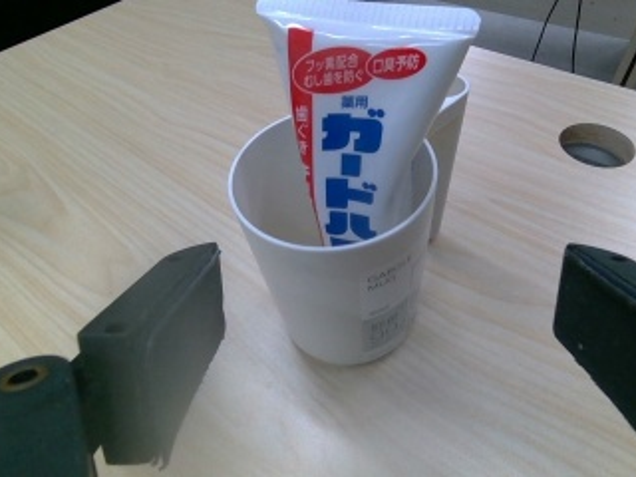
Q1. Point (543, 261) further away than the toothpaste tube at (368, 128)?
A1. Yep.

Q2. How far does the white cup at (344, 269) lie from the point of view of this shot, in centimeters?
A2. The camera is 13.9 centimeters from the white cup at (344, 269).

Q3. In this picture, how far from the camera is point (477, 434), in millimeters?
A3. The depth is 181 millimeters.

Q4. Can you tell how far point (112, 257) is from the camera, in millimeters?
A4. 272 millimeters from the camera.

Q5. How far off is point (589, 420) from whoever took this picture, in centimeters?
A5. Its depth is about 17.9 centimeters.

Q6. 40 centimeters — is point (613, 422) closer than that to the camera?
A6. Yep.

